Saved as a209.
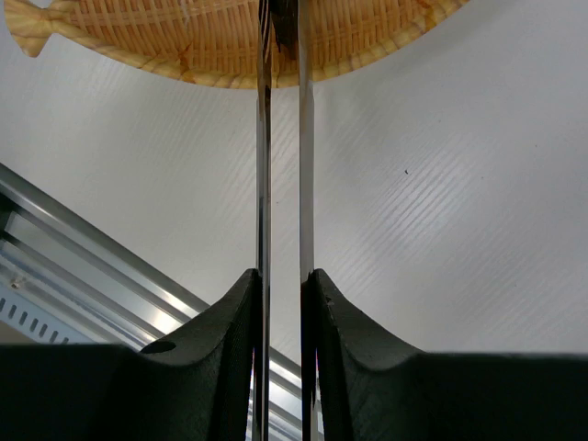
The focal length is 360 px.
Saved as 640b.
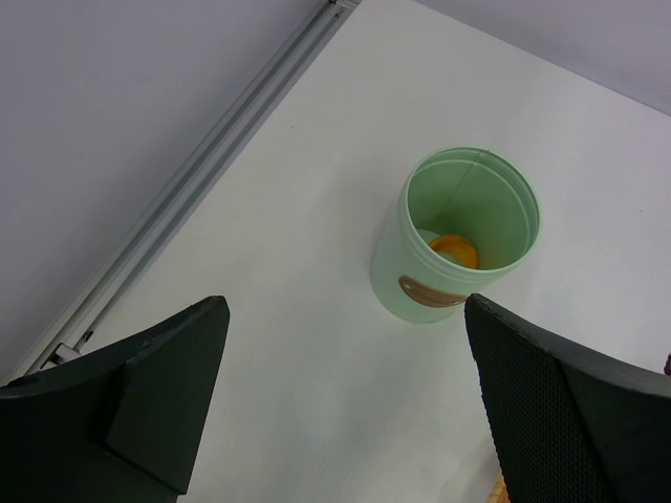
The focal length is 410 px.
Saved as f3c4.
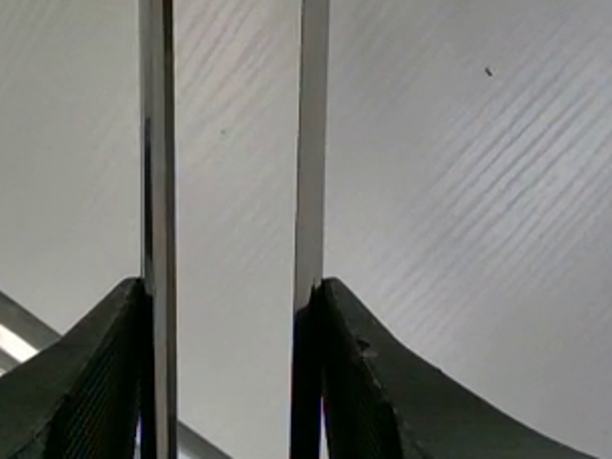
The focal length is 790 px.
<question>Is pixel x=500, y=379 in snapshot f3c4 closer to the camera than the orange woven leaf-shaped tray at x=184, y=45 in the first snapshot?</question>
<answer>No.</answer>
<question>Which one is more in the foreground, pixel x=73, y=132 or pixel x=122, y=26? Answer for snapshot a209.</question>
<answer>Pixel x=122, y=26.</answer>
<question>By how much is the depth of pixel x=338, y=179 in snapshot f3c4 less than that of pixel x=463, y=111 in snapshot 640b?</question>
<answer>26 centimeters.</answer>
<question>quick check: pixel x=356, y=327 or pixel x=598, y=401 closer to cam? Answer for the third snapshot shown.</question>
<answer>Pixel x=356, y=327.</answer>
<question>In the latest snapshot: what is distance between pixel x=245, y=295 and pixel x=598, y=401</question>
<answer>~13 centimeters.</answer>
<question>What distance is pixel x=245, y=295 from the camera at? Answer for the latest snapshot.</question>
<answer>~29 centimeters.</answer>
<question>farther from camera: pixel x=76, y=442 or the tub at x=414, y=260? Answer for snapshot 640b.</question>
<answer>The tub at x=414, y=260.</answer>
